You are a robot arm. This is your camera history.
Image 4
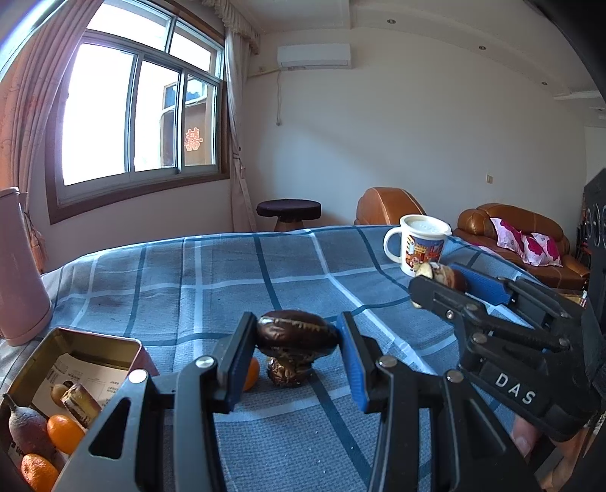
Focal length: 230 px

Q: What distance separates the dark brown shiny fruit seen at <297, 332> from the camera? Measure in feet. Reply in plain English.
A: 0.3 ft.
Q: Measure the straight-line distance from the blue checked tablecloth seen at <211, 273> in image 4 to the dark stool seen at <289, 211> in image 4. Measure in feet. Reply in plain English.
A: Just about 5.6 ft.
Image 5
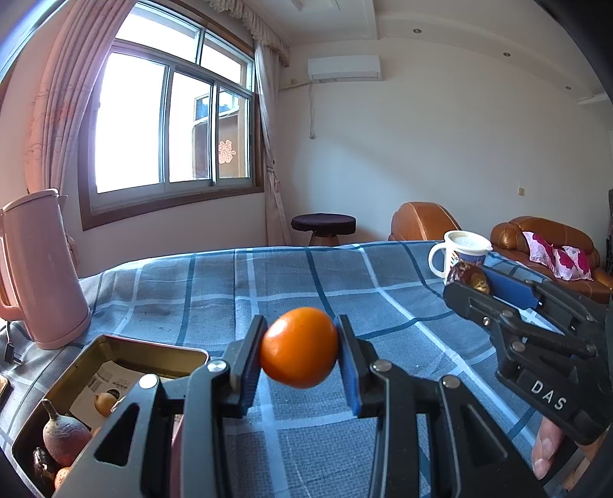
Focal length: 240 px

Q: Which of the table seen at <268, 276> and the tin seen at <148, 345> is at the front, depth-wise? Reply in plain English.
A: The tin is closest.
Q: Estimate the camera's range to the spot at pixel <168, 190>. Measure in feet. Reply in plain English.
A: It's about 4.1 ft away.
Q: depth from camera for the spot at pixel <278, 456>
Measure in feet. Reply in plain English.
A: About 0.4 ft.
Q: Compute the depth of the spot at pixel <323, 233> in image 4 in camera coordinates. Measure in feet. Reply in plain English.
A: Roughly 1.4 ft.
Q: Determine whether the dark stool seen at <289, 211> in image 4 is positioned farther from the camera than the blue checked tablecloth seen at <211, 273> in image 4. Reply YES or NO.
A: YES
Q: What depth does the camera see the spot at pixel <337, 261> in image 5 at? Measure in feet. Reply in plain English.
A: I'd say 1.4 ft.
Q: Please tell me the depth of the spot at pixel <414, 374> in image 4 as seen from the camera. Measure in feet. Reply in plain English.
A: The camera is 0.2 ft from the spot at pixel <414, 374> in image 4.
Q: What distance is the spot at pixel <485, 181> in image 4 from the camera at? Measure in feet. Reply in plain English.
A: Around 6.3 ft.
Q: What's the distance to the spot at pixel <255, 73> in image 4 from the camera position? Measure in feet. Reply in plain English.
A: It's about 6.4 ft away.
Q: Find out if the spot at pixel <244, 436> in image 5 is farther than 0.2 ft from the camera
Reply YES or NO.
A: YES
